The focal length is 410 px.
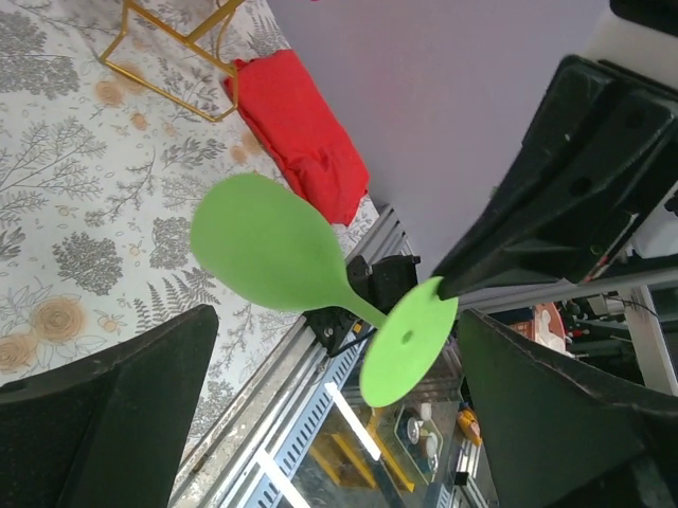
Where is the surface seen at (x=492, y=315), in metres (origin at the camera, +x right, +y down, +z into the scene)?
(0.356, 0.133, 0.972)

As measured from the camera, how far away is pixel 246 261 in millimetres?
258

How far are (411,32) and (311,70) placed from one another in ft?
0.681

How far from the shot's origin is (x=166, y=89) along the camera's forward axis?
510 mm

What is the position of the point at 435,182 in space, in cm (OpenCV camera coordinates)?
(19.6, -16.0, 85.4)

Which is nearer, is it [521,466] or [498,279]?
[521,466]

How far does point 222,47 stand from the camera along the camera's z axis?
61.6 centimetres

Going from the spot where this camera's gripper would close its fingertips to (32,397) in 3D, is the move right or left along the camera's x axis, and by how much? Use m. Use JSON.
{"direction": "left", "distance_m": 0.045}

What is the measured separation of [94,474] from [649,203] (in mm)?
238

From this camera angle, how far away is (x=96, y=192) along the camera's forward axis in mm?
408

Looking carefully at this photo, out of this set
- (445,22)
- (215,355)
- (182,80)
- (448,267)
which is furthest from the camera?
(445,22)

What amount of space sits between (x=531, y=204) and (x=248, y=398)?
15.93 inches

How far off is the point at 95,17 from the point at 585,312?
1549 millimetres

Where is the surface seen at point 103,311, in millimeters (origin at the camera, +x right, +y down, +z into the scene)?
(-224, 49, 383)

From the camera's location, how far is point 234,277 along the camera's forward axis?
0.876 feet

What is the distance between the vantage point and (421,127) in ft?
2.633

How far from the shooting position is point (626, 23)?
18.0 cm

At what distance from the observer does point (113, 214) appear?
1.364 ft

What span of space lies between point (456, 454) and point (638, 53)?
0.865 m

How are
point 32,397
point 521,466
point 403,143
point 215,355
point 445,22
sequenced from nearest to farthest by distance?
point 32,397
point 521,466
point 215,355
point 445,22
point 403,143

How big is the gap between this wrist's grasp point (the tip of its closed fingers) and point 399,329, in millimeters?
54

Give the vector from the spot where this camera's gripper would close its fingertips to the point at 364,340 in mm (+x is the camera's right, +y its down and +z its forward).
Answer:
(44, 120, 558)

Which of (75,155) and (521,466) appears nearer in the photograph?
(521,466)

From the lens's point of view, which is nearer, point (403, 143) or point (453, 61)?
point (453, 61)

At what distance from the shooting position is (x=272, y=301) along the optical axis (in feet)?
0.852

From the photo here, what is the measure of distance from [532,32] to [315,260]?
639mm

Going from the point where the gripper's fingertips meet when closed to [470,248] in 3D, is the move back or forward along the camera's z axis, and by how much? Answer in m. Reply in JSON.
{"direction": "forward", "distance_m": 0.054}
